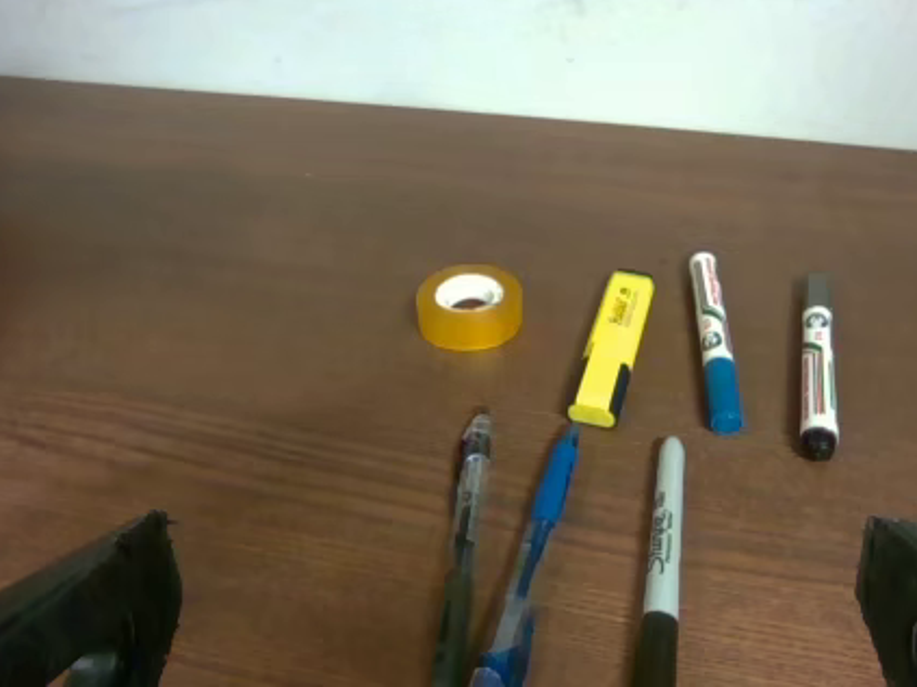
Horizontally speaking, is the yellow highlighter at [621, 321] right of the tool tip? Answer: yep
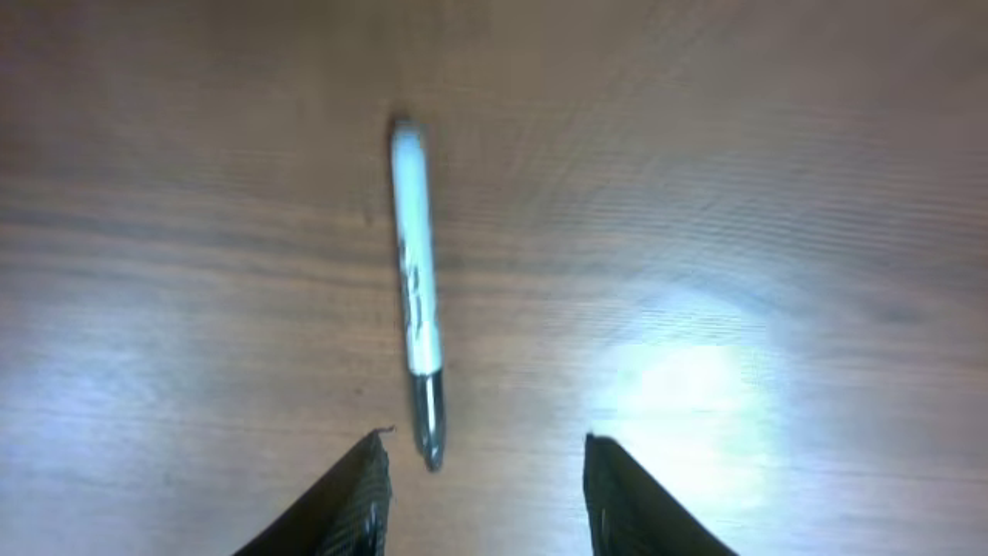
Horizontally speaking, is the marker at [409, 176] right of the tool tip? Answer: nope
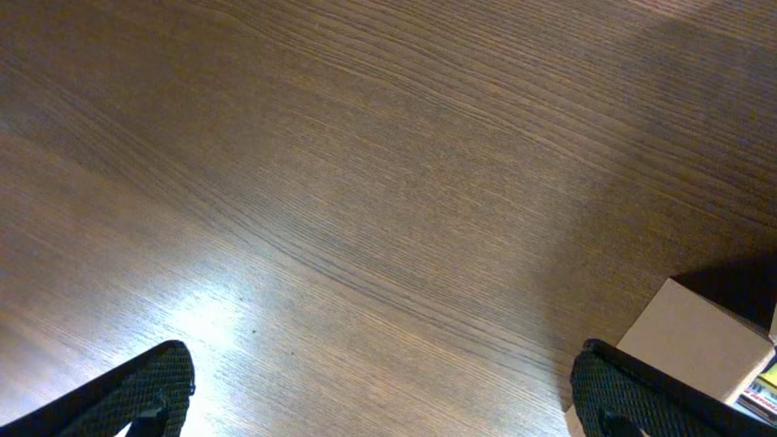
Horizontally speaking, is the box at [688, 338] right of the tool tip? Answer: yep
